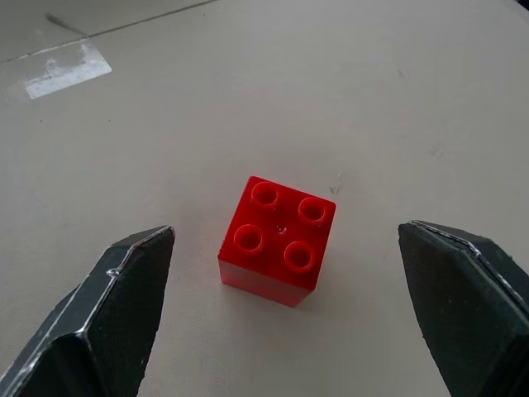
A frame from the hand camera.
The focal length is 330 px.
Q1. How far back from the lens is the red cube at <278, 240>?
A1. 10 cm

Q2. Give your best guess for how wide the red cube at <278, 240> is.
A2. 3 cm

